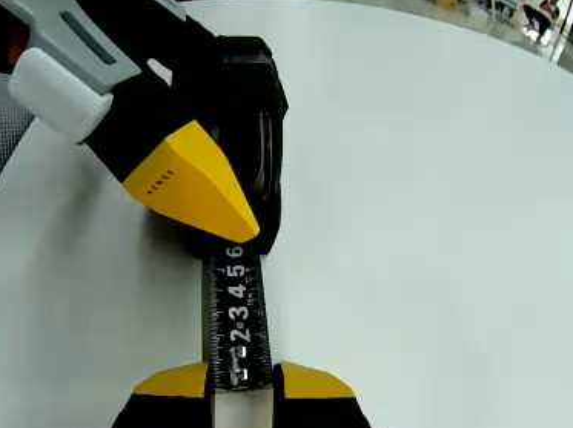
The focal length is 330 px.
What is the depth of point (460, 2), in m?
3.055
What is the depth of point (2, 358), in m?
0.119
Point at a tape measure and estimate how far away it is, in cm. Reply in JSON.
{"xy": [235, 338], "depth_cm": 11.4}
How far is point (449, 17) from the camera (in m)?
2.731
